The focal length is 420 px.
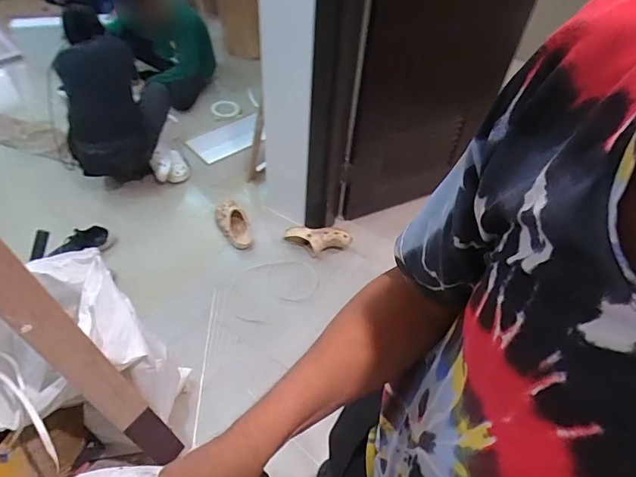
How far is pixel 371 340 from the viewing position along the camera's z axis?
15.32 inches

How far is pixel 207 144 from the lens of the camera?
208.9cm

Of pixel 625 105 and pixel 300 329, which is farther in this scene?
pixel 300 329

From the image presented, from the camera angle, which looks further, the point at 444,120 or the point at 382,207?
the point at 382,207

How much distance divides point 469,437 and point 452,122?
166.0 centimetres

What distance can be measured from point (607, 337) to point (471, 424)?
139 mm

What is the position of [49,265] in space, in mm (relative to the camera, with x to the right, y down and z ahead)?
(-623, 62, 985)

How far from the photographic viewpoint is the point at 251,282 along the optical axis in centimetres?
161.9

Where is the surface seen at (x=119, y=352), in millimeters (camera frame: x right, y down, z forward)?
(-465, 267, 995)

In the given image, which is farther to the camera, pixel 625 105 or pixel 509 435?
pixel 509 435

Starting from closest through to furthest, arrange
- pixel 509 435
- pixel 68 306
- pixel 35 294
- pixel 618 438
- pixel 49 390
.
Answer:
1. pixel 618 438
2. pixel 509 435
3. pixel 35 294
4. pixel 49 390
5. pixel 68 306

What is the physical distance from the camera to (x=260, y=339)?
1518mm

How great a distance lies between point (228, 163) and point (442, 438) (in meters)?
1.77

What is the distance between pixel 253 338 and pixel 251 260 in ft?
1.07

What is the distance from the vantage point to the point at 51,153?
6.249ft

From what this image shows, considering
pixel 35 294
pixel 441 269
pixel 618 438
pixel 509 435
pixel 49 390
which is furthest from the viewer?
pixel 49 390

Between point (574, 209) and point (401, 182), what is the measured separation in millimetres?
1719

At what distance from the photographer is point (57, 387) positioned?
908 mm

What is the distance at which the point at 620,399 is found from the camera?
0.592ft

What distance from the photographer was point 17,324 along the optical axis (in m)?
0.76

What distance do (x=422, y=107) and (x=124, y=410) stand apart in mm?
1405

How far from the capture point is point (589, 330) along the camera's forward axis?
0.627 feet

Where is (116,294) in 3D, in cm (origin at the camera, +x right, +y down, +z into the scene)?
(-49.3, 13.6, 103.7)
